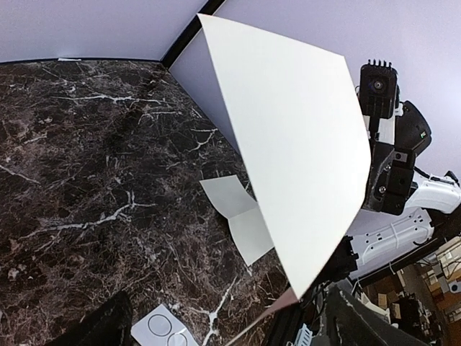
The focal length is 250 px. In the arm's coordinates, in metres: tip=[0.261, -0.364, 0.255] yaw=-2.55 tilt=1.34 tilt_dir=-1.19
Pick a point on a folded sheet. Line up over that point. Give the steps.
Folded sheet: at (241, 216)
Spot straight below the gripper: (94, 339)
Gap right in the image: about 0.230 m
Gap up in the image: about 0.299 m
Image right, in the arm's axes = (cos(yaw), sin(yaw)) = (cos(-2.55), sin(-2.55)) = (-0.830, -0.558)
Image up, in the arm's axes = (-sin(yaw), cos(yaw)) = (0.558, -0.830)
Move = gap right * image right + gap up * image up = 0.230 * (-0.830, -0.558) + 0.299 * (0.558, -0.830) = (-0.024, -0.377) m
Target = tip + move = (0.261, -0.364) + (-0.024, -0.377) = (0.237, -0.741) m
Distance to move = sqrt((-0.024)^2 + (-0.377)^2) = 0.378 m
Lined up before moving (within 0.02 m)? 0.378 >= 0.02, so no
